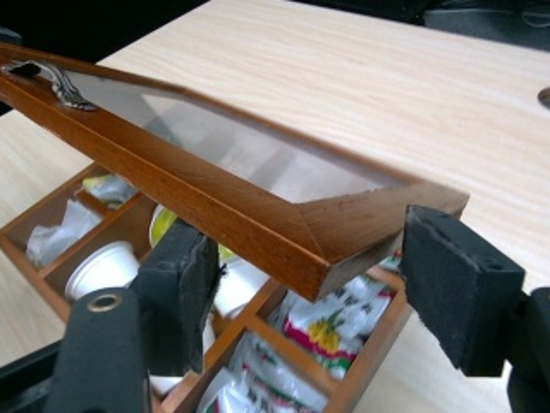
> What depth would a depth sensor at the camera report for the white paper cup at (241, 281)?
Estimated at 21.6 cm.
